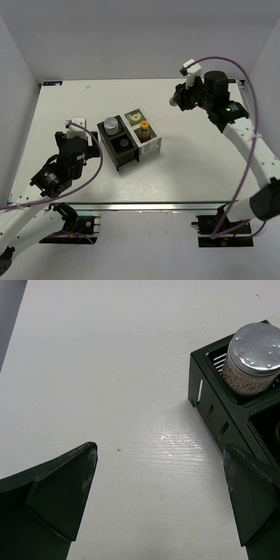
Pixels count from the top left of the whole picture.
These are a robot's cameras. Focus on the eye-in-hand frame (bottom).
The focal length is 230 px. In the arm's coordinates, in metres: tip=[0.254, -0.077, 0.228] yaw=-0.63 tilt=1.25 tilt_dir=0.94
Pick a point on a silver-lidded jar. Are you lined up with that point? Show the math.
Silver-lidded jar: pixel (258, 353)
Where the gripper would land, going straight down: (167, 484)
Error right in the image: about 0.091 m
Error up in the image: about 0.102 m
Image right, in the arm's axes = (cos(yaw), sin(yaw)) = (cos(-0.63), sin(-0.63)) = (0.808, -0.589)
Image up, in the arm's axes = (-sin(yaw), cos(yaw)) = (0.589, 0.808)
Move = error right * image right + error up * image up = 0.091 * (0.808, -0.589) + 0.102 * (0.589, 0.808) = (0.134, 0.029) m
New position = tip + move = (0.254, -0.077) + (0.134, 0.029) = (0.388, -0.048) m
Length of the move = sqrt(0.134^2 + 0.029^2) = 0.137 m
Lined up (within 0.02 m)? 0.137 >= 0.02, so no
